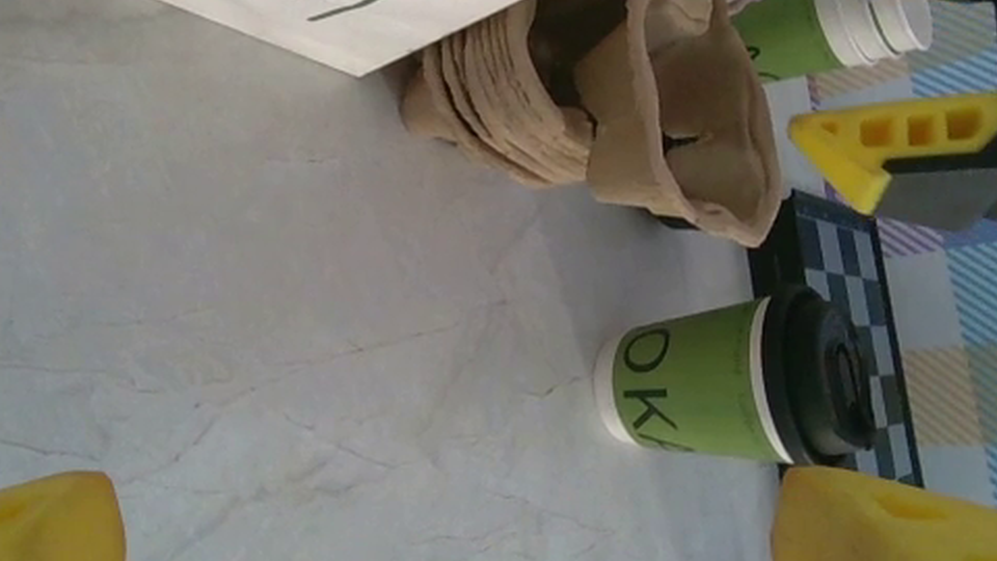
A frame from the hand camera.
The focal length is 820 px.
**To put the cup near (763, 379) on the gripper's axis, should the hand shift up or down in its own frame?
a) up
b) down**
b

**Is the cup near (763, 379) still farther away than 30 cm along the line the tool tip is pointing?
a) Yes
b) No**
b

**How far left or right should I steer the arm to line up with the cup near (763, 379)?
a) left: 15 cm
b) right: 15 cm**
b

